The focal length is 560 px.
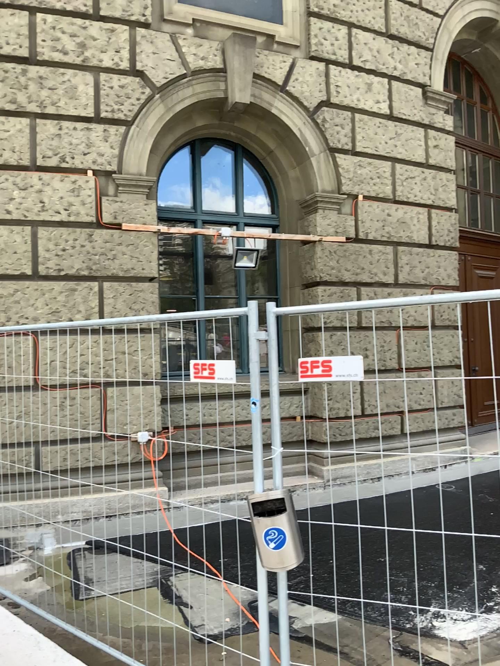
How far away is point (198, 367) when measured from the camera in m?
2.55

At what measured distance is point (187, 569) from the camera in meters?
4.23

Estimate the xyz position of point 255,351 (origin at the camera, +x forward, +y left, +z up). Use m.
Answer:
(2.34, -0.02, -0.08)

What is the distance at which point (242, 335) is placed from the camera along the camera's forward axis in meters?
2.38

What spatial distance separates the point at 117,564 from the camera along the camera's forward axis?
4.22 metres

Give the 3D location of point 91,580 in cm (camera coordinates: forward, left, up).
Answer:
(418, 120, -187)

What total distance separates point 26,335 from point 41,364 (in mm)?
212

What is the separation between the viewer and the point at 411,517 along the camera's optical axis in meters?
2.18

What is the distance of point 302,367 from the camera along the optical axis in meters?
2.34

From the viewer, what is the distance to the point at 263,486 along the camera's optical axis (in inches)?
91.2

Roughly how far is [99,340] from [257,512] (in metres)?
1.54

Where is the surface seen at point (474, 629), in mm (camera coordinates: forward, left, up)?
(2918, -1171, -1570)

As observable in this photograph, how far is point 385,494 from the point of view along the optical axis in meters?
2.20

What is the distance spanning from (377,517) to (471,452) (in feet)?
1.51

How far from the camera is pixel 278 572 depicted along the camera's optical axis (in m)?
2.24

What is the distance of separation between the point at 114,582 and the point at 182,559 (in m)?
0.52
